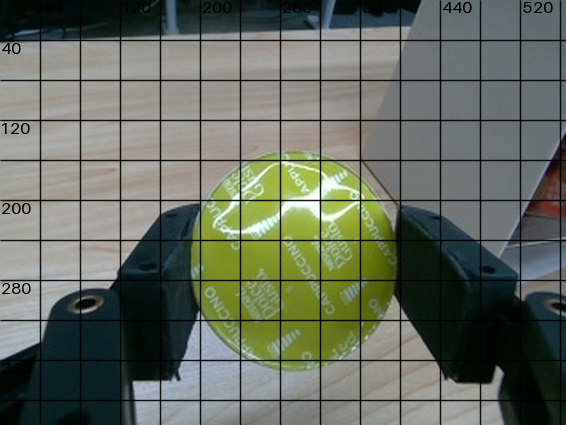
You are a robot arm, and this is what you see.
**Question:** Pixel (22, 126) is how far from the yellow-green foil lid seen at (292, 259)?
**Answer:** 256 millimeters.

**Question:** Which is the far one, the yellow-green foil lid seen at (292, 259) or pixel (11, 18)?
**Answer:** Pixel (11, 18).

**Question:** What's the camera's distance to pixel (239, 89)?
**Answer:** 321 millimeters.

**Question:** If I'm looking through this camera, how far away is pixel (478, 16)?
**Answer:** 181 millimeters.

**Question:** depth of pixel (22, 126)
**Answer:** 251 millimeters.

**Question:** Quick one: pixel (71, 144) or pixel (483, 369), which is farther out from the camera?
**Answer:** Pixel (71, 144).

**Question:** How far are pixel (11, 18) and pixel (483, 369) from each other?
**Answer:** 1951 millimeters.

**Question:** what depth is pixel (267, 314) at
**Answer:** 83 millimeters.

